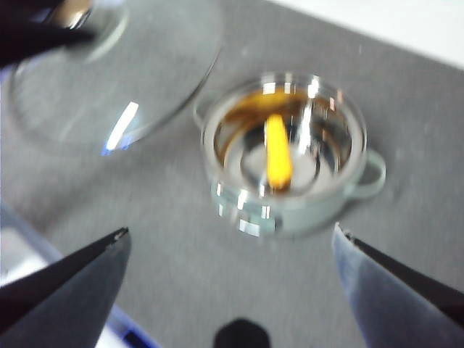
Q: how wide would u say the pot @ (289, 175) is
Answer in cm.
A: 24
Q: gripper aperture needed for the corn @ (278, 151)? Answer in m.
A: 0.04
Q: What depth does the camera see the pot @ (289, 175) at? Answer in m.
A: 0.53
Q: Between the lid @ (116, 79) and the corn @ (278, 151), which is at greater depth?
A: lid
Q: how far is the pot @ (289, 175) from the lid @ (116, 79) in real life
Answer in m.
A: 0.48
